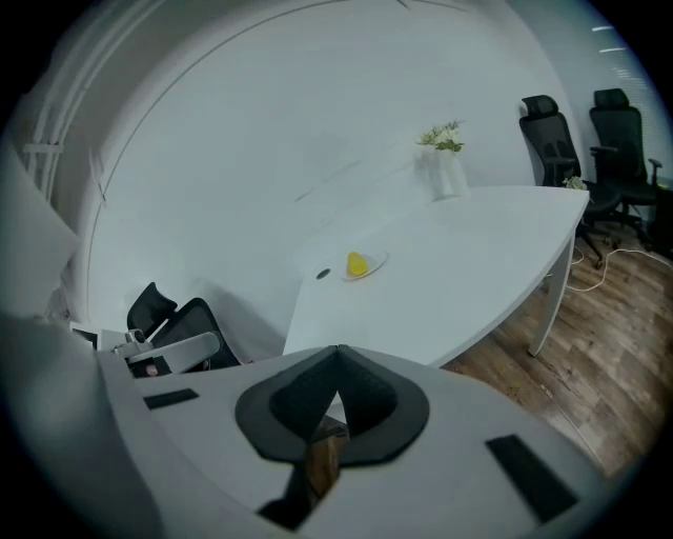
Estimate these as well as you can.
Which one is less deep in the scene, pixel <366, 333> or pixel <281, 181>?
Pixel <366, 333>.
From where this photo was taken, how far away is pixel <439, 298> (cm)?
About 24.3 centimeters.
Can you see whether pixel <357, 317> or pixel <417, 220> is farther from the camera?
Pixel <417, 220>.
Estimate depth: pixel <278, 188>. Report lengths in cm.
About 63.0 centimeters.
Find the depth of pixel <472, 341>. Report lengths in cm.
About 15.6 centimeters.
How distant is pixel <439, 298> from pixel <281, 181> (cm)?
About 70.7 centimeters.
